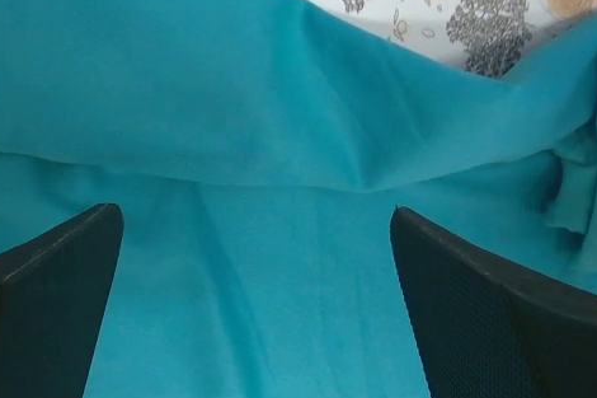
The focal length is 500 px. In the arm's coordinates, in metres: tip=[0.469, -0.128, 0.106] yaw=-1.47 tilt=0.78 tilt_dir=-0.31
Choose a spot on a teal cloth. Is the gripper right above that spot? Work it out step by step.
Teal cloth: at (61, 64)
Spot straight below the gripper: (191, 170)
Error right in the picture ≈ -0.050 m
Error up in the picture ≈ 0.045 m
Picture right, in the arm's axes = (cos(yaw), sin(yaw)) = (cos(-1.47), sin(-1.47)) = (0.101, -0.995)
Picture up, in the arm's axes = (-sin(yaw), cos(yaw)) = (0.995, 0.101)
Move = error right · picture right + error up · picture up = -0.050 · (0.101, -0.995) + 0.045 · (0.995, 0.101) = (0.040, 0.054) m
New position = tip + move = (0.469, -0.128) + (0.040, 0.054) = (0.509, -0.074) m
Distance to move = √(0.040² + 0.054²) = 0.067 m
Lined up (within 0.02 m)? 0.067 ≥ 0.02, so no
